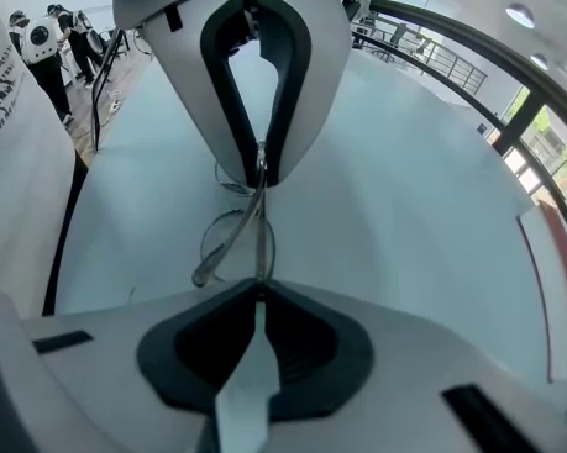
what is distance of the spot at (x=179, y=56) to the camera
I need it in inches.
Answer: 2.1 in
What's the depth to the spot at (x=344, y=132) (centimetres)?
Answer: 22.2 cm
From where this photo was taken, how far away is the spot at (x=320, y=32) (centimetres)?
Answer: 5.4 cm
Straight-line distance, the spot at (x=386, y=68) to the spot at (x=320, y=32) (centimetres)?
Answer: 68.2 cm
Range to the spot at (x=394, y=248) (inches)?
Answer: 6.1 in
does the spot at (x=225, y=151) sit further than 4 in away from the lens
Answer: no
